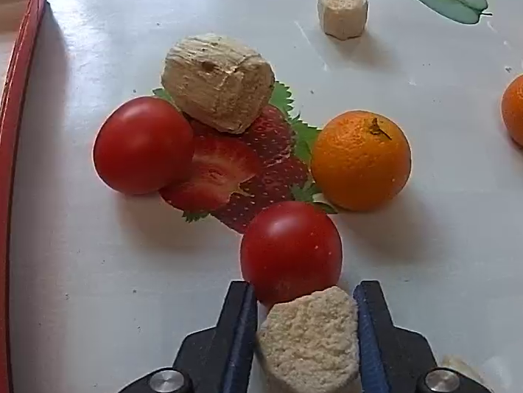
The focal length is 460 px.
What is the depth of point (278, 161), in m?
0.170
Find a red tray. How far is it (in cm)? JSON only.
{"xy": [12, 106], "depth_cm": 13.8}
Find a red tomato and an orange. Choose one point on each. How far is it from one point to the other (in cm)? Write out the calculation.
Red tomato: pixel (291, 251), depth: about 12.1 cm
Orange: pixel (361, 160), depth: about 14.5 cm
Offset in the image plane: about 3.4 cm
Depth offset = 14.5 - 12.1 = 2.4 cm
Total distance = sqrt(offset in the image plane^2 + depth offset^2) = sqrt(3.4^2 + 2.4^2) = 4.2 cm
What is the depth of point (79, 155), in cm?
15.7
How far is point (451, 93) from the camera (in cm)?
20.9
